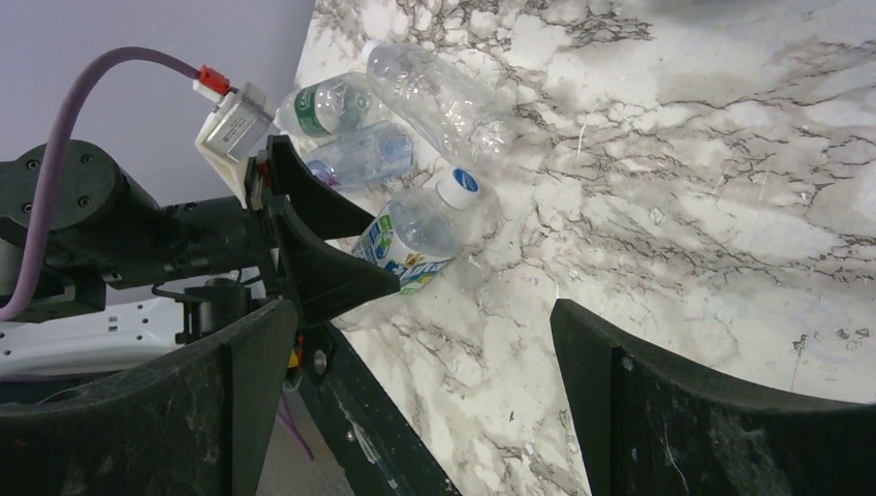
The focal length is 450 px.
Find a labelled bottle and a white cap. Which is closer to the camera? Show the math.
Labelled bottle: pixel (336, 107), depth ~ 47.3 cm
White cap: pixel (458, 190), depth ~ 37.0 cm
Depths: 37.0 < 47.3
Answer: white cap
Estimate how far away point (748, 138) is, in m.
0.24
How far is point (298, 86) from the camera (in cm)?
68.6
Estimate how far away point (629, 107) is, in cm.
29.6
